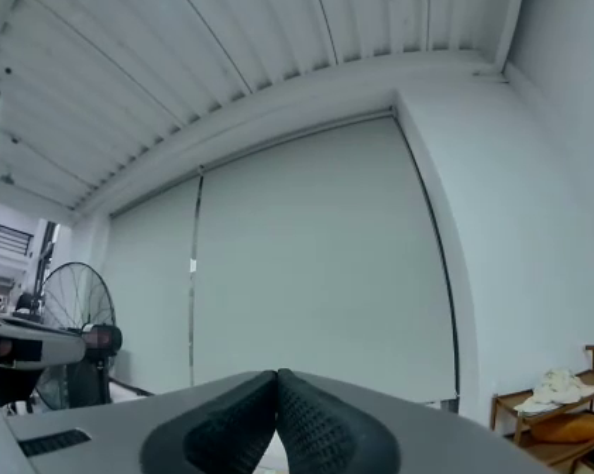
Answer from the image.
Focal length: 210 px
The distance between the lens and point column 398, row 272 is 1.41 m.
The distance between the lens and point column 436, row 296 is 1.28 m.
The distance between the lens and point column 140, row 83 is 1.60 m.
